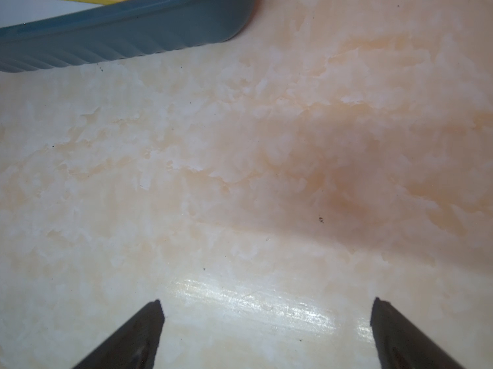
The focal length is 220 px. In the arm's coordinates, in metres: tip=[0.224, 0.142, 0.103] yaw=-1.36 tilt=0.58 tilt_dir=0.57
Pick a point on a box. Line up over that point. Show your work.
Box: at (101, 41)
Going straight down, the gripper lands at: (289, 265)
Error right in the picture ~ -0.163 m
Error up in the picture ~ 0.182 m
Picture right, in the arm's axes = (cos(yaw), sin(yaw)) = (cos(-1.36), sin(-1.36)) = (0.209, -0.978)
Picture up, in the arm's axes = (-sin(yaw), cos(yaw)) = (0.978, 0.209)
Move = error right * picture right + error up * picture up = -0.163 * (0.209, -0.978) + 0.182 * (0.978, 0.209) = (0.144, 0.197) m
New position = tip + move = (0.224, 0.142) + (0.144, 0.197) = (0.368, 0.339) m
Distance to move = sqrt(0.144**2 + 0.197**2) = 0.244 m
Lined up before the move (within 0.02 m)? 0.244 >= 0.02, so no
